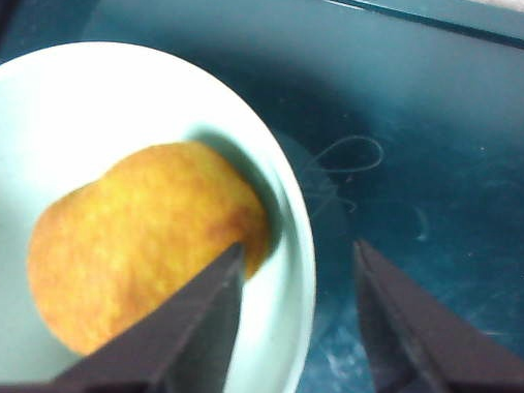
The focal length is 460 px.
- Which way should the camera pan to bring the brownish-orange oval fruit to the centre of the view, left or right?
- left
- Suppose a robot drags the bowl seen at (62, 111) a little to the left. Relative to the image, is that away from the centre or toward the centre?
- away from the centre
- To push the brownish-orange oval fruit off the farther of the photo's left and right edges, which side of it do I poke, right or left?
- left
